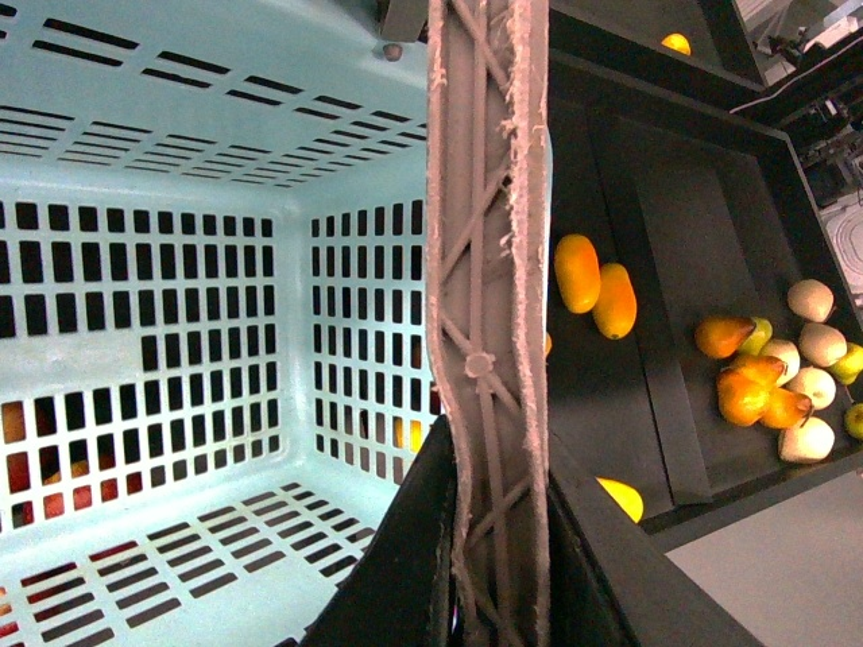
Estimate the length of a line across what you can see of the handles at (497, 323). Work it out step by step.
True span ≈ 1.7 cm
Opposite edges: (426, 323), (543, 323)
Span in pixels = 543 - 426 = 117 px
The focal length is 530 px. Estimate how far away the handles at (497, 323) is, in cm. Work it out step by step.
Depth = focal length × true span / span in pixels = 530 × 1.7 / 117 = 7.7 cm
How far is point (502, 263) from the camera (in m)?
0.076
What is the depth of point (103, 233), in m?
0.293
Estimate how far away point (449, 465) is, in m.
0.078
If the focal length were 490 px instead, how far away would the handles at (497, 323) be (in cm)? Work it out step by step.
Depth = focal length × true span / span in pixels = 490 × 1.7 / 117 = 7.1 cm
